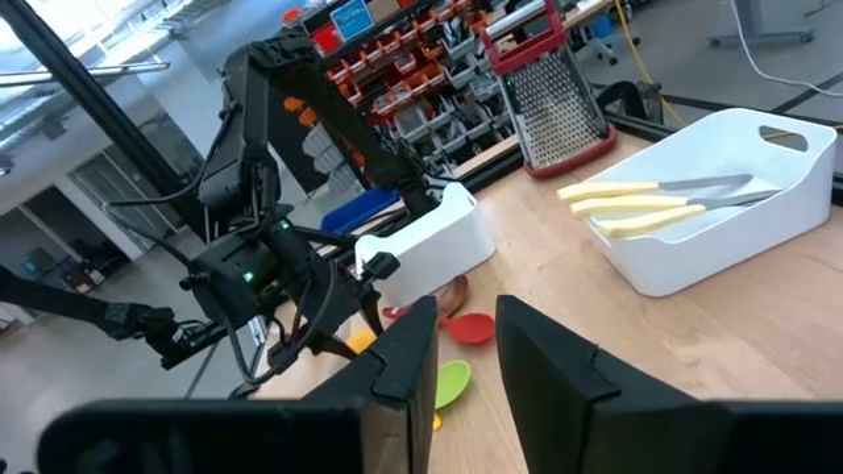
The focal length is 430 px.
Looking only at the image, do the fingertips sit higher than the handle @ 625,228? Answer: No.
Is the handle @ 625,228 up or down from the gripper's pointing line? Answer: In the gripper's own frame, pointing straight at the handle @ 625,228 requires the gripper to move down.
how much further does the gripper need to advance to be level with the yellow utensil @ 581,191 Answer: The axial distance from the jaws to the yellow utensil @ 581,191 is 13.6 inches.
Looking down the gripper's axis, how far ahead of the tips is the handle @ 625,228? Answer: Depth-wise, along the approach, the handle @ 625,228 lies in front of the fingers by 10.1 inches.
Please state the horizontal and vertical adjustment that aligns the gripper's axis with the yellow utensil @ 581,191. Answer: The alignment correction needed for the yellow utensil @ 581,191 in gripper coordinates is 6.2 inches to the right and 2.2 inches down.
